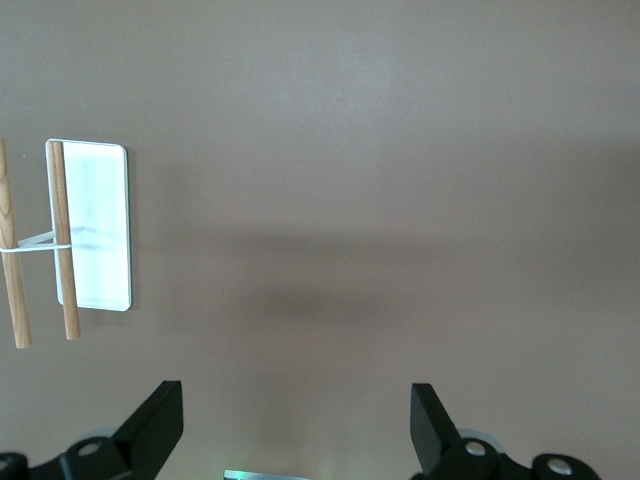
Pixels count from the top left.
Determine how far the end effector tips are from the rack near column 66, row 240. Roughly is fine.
approximately 0.40 m
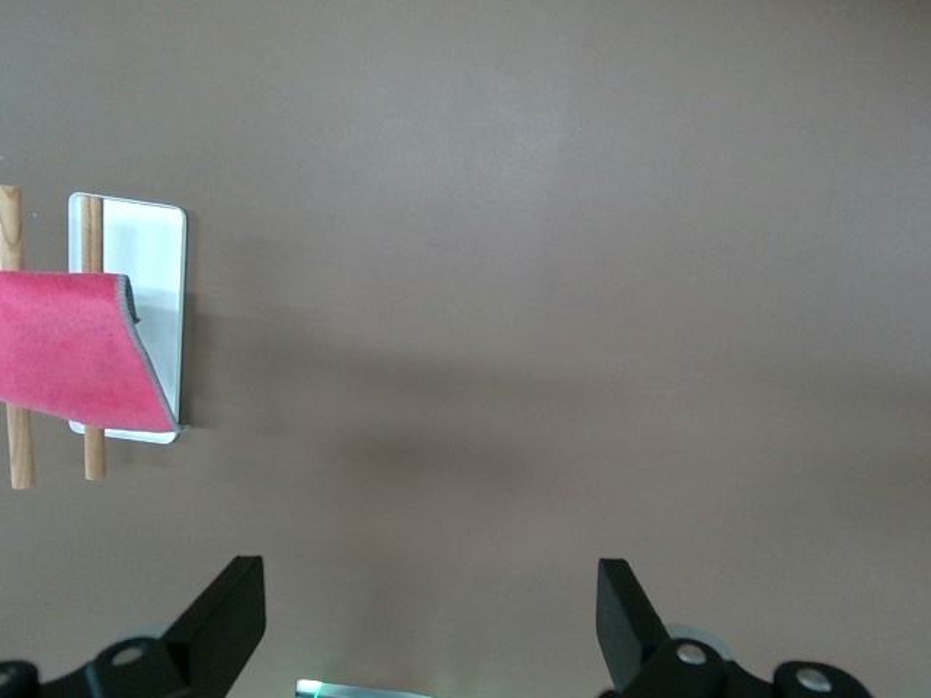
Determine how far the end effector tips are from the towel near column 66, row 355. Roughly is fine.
approximately 0.41 m
